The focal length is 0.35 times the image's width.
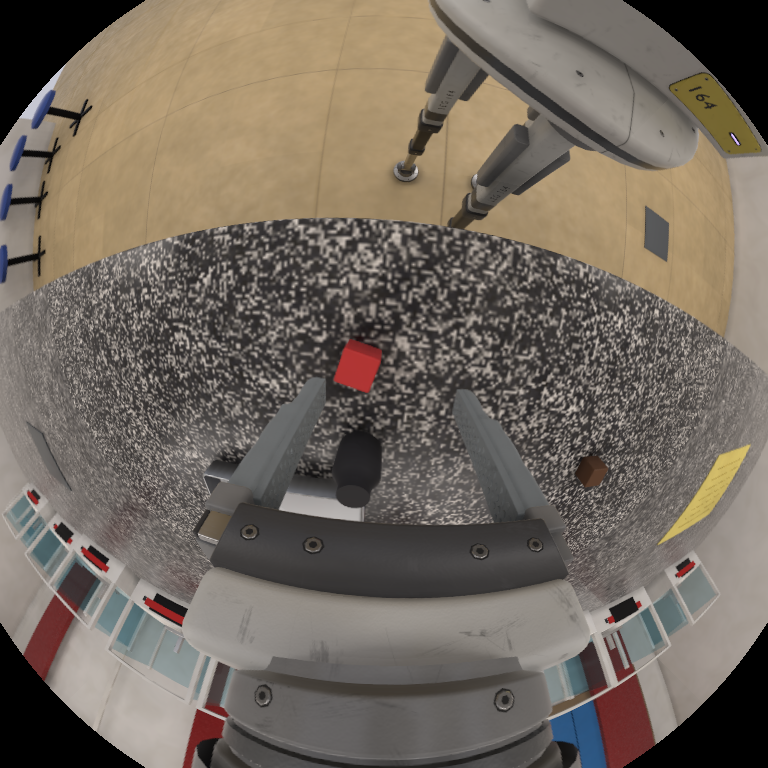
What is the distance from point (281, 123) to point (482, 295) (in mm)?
1278

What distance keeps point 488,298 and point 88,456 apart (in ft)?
2.866

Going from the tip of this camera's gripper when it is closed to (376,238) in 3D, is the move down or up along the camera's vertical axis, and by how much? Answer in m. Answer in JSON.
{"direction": "up", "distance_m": 0.135}

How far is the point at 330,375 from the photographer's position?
26.8 centimetres

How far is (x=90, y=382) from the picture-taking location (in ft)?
0.926

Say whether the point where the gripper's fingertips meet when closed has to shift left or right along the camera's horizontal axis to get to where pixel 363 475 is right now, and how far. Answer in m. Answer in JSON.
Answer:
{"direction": "left", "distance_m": 0.023}

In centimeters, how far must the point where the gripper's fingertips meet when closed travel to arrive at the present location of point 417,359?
10.1

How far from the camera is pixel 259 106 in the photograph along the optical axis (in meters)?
0.677

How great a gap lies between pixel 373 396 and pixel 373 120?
1190mm

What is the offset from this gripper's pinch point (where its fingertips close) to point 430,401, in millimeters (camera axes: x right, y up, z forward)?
(44, -11, 109)

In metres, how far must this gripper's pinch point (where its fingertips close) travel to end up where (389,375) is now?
0.100

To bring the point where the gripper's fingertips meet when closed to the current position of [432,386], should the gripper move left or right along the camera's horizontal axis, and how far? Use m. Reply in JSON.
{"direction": "right", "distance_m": 0.045}

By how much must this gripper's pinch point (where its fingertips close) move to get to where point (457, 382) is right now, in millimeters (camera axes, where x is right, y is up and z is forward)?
(70, 9, 100)

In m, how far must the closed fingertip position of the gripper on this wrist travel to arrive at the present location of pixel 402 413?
0.119

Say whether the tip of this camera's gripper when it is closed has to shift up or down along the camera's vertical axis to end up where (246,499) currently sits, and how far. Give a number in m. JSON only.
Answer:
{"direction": "down", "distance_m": 0.027}

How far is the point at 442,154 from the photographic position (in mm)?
805

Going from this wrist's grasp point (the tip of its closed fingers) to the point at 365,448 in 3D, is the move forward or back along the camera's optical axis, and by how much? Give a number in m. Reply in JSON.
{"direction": "forward", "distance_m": 0.099}

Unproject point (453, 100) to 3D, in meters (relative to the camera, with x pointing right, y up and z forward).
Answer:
(0.131, 0.533, 0.299)

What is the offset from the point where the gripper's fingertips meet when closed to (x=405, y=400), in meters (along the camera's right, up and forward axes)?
(0.018, -0.009, 0.109)

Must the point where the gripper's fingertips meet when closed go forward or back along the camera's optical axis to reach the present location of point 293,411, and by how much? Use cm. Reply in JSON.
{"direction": "back", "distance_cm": 4.6}
